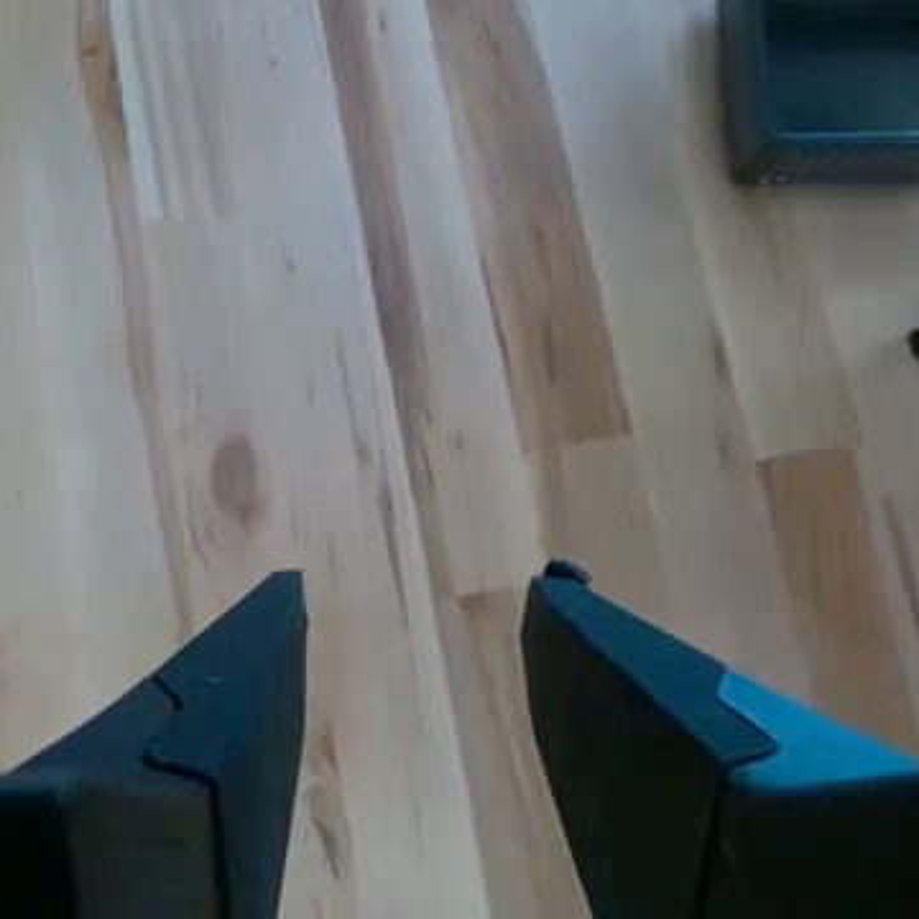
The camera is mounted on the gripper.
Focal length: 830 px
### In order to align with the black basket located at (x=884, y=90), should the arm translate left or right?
In the photo, the black basket located at (x=884, y=90) is found to the right of the gripper.

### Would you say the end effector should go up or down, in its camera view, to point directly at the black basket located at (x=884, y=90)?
To point right at the black basket located at (x=884, y=90), the image-frame shift for the gripper is up.

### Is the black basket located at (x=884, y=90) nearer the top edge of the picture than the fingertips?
Yes.

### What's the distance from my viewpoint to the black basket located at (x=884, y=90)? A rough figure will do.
The image puts the black basket located at (x=884, y=90) at a depth of 34 cm.

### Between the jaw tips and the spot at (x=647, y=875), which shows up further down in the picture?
In the picture, the spot at (x=647, y=875) appears further down.

